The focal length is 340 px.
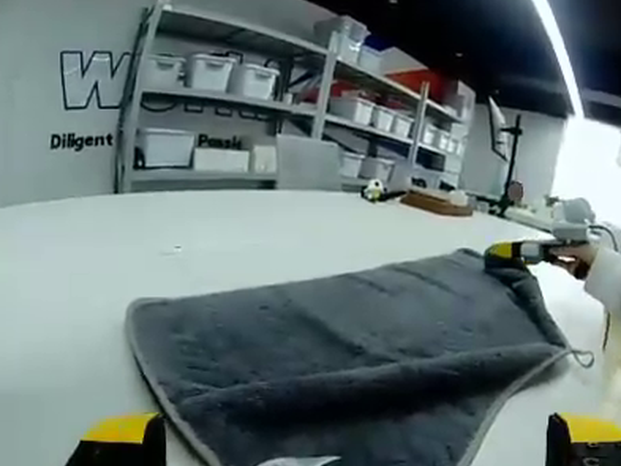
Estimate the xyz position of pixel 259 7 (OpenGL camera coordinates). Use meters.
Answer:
(-0.553, 2.182, -2.665)

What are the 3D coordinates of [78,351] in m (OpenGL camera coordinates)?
(-0.215, -0.097, -0.235)

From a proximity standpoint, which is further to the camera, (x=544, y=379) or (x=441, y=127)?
(x=441, y=127)

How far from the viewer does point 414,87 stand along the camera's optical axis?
4534mm

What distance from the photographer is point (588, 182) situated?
168.67 inches

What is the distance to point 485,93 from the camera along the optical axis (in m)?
5.181

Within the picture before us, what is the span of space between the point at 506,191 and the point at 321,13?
2716 millimetres

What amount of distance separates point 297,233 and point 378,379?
1.710 ft

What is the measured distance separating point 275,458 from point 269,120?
128.61 inches

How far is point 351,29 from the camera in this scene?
2.681m

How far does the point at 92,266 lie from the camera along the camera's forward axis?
1.356ft

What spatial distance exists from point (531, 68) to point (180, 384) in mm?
5358

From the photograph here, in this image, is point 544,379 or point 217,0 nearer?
point 544,379

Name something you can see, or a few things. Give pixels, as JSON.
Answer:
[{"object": "smooth white table", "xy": [15, 305]}, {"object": "towel", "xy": [346, 368]}]

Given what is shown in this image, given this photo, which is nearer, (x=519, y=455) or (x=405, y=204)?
(x=519, y=455)

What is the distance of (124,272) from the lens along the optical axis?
41.2 cm

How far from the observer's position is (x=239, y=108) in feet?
9.444

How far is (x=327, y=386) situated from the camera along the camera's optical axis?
0.685 ft
